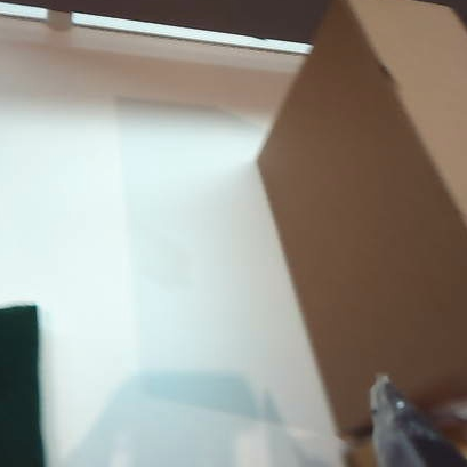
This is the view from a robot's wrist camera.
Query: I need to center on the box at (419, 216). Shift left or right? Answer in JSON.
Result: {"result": "right"}
